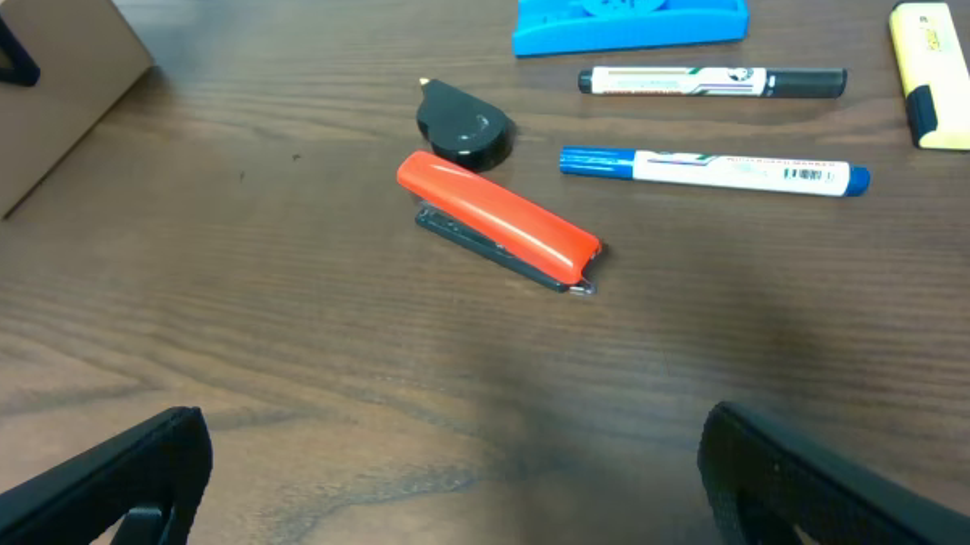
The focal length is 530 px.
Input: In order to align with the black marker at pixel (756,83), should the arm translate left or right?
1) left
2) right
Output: 2
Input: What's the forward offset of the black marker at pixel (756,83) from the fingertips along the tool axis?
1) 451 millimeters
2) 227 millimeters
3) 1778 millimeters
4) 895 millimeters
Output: 2
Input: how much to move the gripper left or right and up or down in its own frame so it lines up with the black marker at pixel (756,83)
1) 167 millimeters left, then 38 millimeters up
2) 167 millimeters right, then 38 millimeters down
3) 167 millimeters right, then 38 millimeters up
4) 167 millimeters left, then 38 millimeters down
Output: 3
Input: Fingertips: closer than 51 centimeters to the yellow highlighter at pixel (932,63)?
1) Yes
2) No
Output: 1
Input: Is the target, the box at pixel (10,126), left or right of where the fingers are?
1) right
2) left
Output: 2
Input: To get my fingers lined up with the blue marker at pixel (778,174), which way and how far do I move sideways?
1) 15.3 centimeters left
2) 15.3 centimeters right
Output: 2
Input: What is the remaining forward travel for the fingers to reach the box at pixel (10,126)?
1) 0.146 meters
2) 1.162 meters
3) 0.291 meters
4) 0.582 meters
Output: 3
